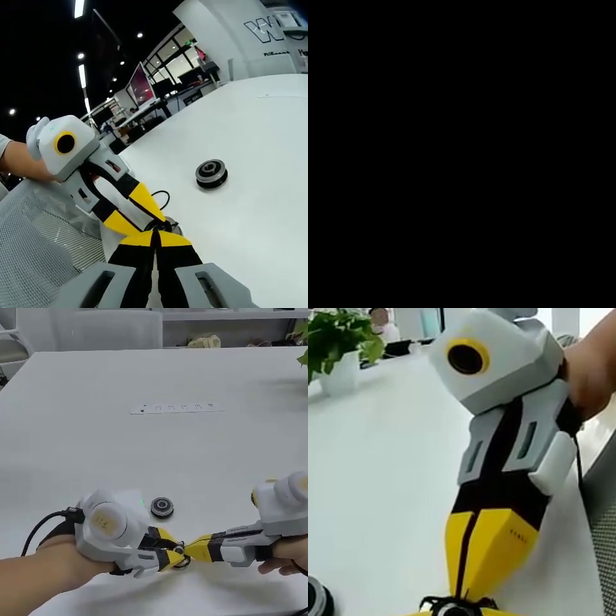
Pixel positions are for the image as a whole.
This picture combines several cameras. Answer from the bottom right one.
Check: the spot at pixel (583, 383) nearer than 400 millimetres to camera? Yes
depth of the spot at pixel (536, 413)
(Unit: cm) 14.2 centimetres
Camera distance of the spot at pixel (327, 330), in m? 0.597 metres
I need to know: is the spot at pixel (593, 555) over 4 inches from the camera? Yes
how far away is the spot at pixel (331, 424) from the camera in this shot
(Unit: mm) 459 millimetres
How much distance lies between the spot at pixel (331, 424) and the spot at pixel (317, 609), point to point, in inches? 16.4 inches
